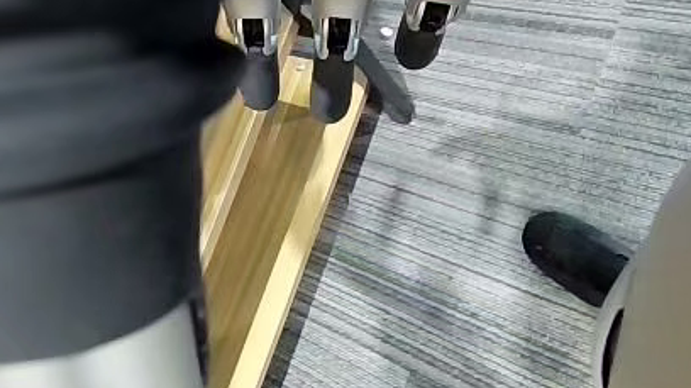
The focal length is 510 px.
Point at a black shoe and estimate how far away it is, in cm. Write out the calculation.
Location: (566, 248)
Endpoints: (554, 280), (587, 225)
Span in the image = sqrt((587 - 554)^2 + (280 - 225)^2) = 64 px
Physical span: about 6.6 cm
Distance = focal length * physical span / span in the image = 510 * 6.6 / 64 = 52.6 cm
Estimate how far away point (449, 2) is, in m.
0.140
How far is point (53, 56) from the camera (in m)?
0.044
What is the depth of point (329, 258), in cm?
63.7
